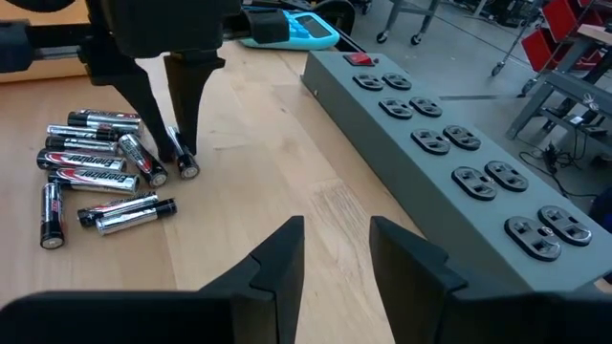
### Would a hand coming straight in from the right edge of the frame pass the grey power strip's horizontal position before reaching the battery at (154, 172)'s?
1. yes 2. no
1

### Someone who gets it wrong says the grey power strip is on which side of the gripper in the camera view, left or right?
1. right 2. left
2

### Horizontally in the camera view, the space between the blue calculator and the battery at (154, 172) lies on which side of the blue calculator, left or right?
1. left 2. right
1

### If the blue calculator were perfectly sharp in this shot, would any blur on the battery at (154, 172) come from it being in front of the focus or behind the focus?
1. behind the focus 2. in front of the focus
2

